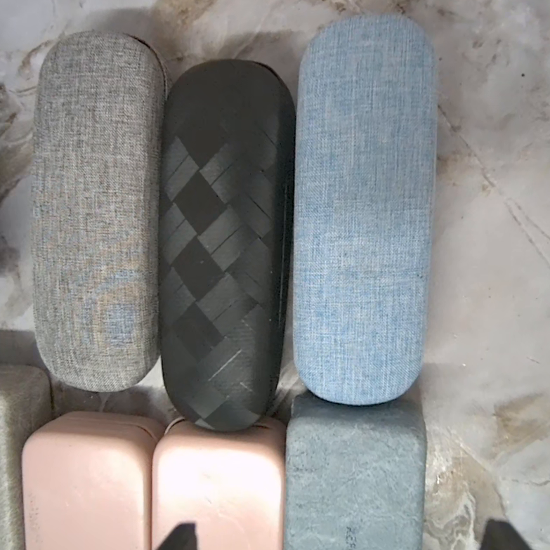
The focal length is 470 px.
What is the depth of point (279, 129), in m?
0.204
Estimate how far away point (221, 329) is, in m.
0.210
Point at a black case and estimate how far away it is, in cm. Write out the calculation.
Location: (229, 125)
Endpoints: (160, 243), (290, 247)
Size in pixels = sqrt((290 - 160)**2 + (247 - 243)**2) = 130 px
Actual size ~ 5.9 cm
Depth = focal length * actual size / size in pixels = 470 * 5.9 / 130 = 21.3 cm
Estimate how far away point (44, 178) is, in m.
0.218
